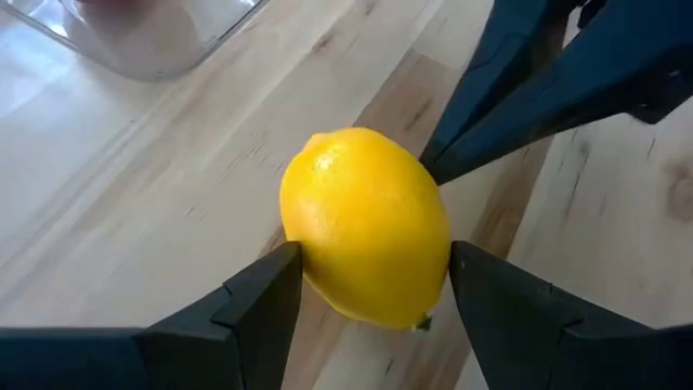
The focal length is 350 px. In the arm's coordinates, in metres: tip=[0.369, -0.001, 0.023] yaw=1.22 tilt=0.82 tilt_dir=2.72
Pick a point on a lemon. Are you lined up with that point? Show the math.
Lemon: pixel (364, 217)
Spot straight below the gripper: (381, 259)
Error right in the image ~ -0.007 m
Error up in the image ~ 0.007 m
Image right, in the arm's axes = (cos(yaw), sin(yaw)) = (cos(1.22), sin(1.22)) = (0.344, 0.939)
Image up, in the arm's axes = (-sin(yaw), cos(yaw)) = (-0.939, 0.344)
Move = error right * image right + error up * image up = -0.007 * (0.344, 0.939) + 0.007 * (-0.939, 0.344) = (-0.009, -0.004) m
Target = tip + move = (0.369, -0.001) + (-0.009, -0.004) = (0.360, -0.005) m
Length of the move = sqrt((-0.009)**2 + (-0.004)**2) = 0.010 m
Lined up (within 0.02 m)? 0.010 < 0.02, so yes
